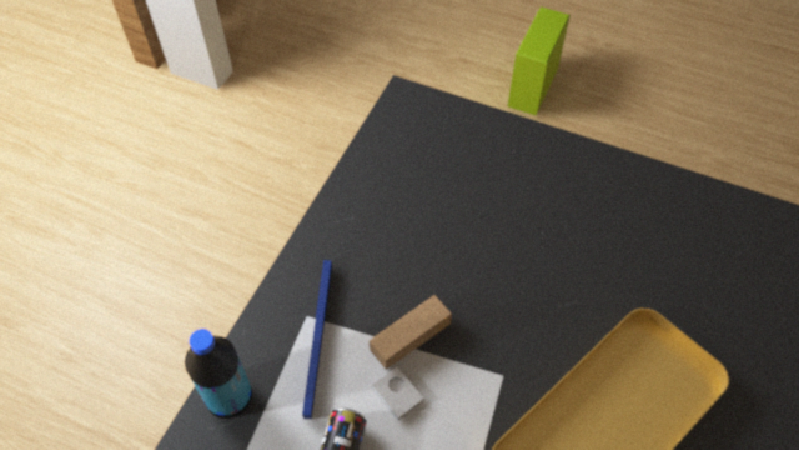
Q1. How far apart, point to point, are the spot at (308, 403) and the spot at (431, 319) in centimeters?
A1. 22.2

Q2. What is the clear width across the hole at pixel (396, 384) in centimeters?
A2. 2.4

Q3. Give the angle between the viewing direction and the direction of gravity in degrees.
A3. 34

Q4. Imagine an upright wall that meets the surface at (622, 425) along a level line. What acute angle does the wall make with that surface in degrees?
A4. 90

